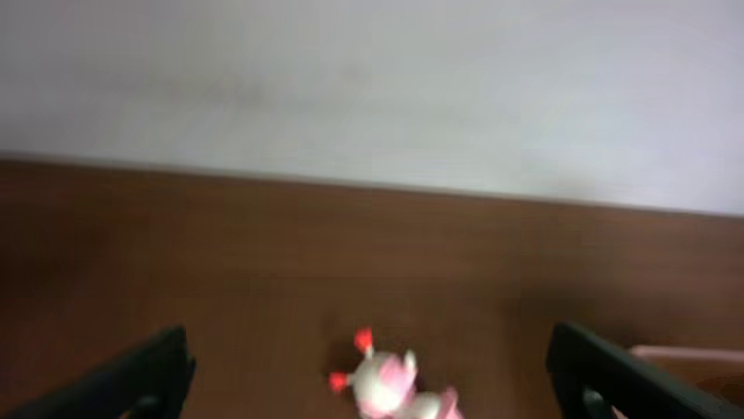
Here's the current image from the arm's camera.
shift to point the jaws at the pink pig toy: Right by 0 inches, then down by 8 inches.
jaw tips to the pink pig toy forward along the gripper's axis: 7 inches.
